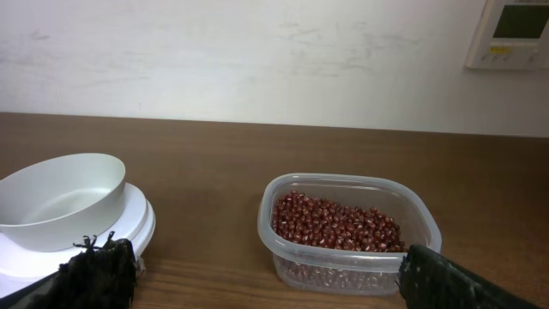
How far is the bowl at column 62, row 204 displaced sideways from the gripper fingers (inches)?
I'd say 9.4in to the left.
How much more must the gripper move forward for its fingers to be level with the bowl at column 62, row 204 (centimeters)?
Close to 18.7cm.
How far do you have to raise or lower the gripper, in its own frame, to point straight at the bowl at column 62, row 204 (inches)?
Go 4.4in down.
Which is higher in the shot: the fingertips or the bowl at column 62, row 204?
In the shot, the bowl at column 62, row 204 appears higher than the fingertips.
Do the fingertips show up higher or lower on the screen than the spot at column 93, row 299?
The fingertips are higher in the photo.
